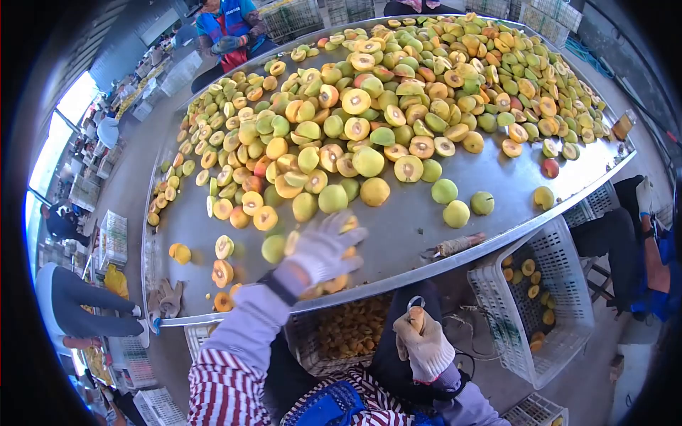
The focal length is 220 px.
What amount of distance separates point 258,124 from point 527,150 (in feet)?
2.433

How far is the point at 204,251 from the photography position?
1.743 ft

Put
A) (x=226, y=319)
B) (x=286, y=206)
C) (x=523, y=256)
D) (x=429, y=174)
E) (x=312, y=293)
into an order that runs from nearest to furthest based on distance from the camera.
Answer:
1. (x=226, y=319)
2. (x=312, y=293)
3. (x=429, y=174)
4. (x=286, y=206)
5. (x=523, y=256)

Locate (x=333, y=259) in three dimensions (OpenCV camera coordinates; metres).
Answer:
(-0.043, 0.078, 0.373)

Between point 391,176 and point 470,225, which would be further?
point 391,176

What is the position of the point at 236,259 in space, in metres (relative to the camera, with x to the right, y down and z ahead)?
(-0.327, 0.121, 0.510)

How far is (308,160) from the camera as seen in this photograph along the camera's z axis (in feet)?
1.519

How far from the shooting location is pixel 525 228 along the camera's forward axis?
0.363 metres

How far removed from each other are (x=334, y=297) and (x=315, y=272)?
0.242 feet

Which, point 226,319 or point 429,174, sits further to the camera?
point 429,174

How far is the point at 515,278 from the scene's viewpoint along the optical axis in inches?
27.04

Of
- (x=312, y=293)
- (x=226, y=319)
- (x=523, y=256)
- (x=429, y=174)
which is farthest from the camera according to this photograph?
(x=523, y=256)

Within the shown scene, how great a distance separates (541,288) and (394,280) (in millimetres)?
854

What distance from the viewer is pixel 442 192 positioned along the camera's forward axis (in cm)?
44.2

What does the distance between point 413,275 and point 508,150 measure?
16.04 inches

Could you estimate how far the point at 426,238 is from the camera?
0.439m

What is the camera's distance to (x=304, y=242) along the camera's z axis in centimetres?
37.6

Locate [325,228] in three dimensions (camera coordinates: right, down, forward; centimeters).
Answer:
(-6.3, 2.6, 41.5)

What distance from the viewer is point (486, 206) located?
41.5 centimetres

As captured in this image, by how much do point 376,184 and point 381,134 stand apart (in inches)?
4.70

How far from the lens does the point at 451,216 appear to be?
1.365ft

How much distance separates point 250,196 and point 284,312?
322 millimetres

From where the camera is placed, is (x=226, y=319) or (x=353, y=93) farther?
(x=353, y=93)
